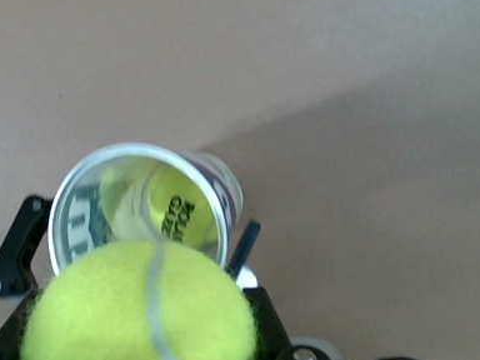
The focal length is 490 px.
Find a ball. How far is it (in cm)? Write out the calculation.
Location: (141, 335)
Opposite edges: (24, 335), (255, 335)
Apparent size = 255 - 24 = 231 px
Physical size ≈ 6.1 cm
Depth = focal length * physical size / apparent size = 490 * 6.1 / 231 = 12.9 cm
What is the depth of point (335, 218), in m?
0.38
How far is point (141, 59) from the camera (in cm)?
39.8
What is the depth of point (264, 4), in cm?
37.9
